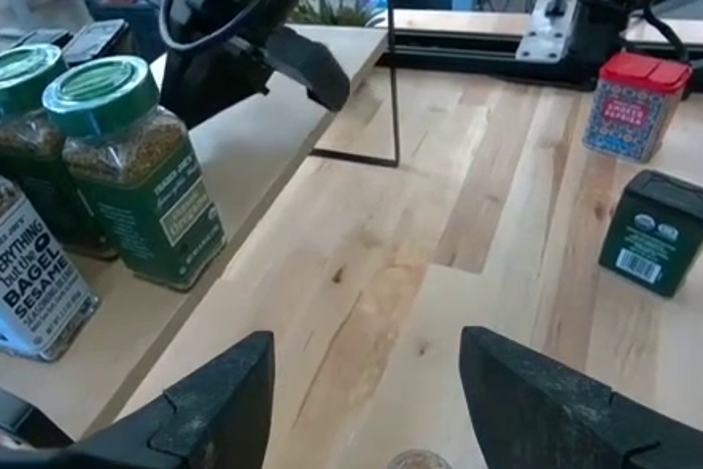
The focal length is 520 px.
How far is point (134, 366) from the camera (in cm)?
24.1
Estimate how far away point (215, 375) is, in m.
0.081
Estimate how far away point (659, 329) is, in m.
0.374
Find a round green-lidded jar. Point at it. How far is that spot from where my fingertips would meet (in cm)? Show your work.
Where the fingertips would meet: at (362, 352), depth ≈ 11.0 cm
Round green-lidded jar: at (129, 153), depth ≈ 21.1 cm
Ahead = object depth - fingertip depth = 21.1 - 11.0 = 10.1 cm
Right of the fingertips ≈ -8.6 cm
Down from the fingertips ≈ -6.4 cm
Total distance = sqrt(ahead^2 + right^2 + down^2) = sqrt(10.1^2 + (-8.6)^2 + (-6.4)^2) = 14.7 cm
